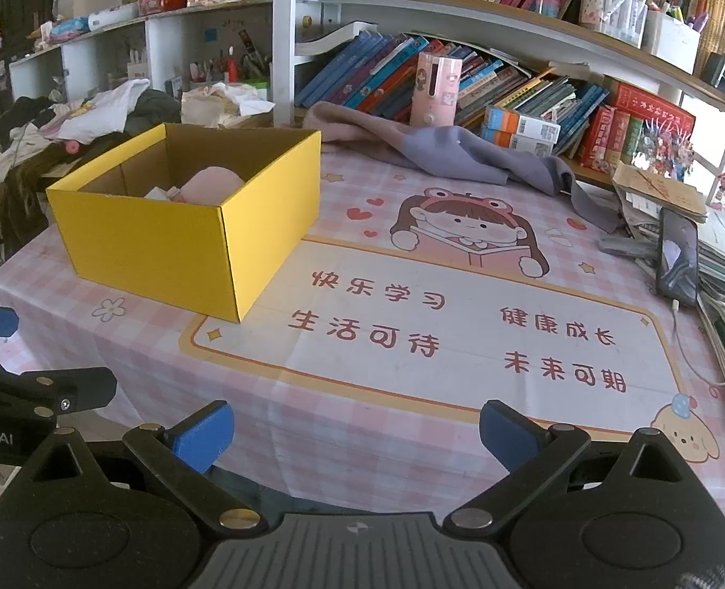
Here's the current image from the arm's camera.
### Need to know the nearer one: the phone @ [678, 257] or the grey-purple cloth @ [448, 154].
the phone

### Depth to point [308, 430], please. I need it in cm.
roughly 29 centimetres

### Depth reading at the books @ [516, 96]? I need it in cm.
roughly 67 centimetres

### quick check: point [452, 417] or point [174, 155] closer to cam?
point [452, 417]

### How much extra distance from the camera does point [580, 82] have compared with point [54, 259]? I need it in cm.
roughly 26 centimetres

